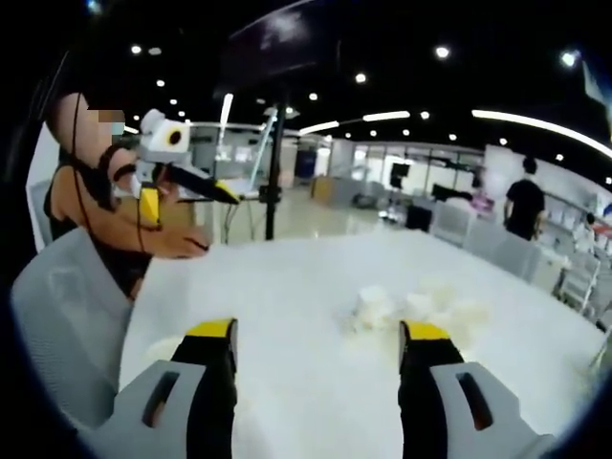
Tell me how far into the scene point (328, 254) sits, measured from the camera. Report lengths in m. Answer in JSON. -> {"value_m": 0.591}
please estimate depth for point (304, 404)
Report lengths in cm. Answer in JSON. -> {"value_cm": 17.0}
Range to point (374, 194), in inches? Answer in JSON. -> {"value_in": 227.9}
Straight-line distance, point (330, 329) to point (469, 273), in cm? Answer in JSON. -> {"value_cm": 57.4}
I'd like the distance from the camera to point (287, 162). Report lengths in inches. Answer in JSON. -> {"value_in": 235.7}
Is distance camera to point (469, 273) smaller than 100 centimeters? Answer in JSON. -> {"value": true}
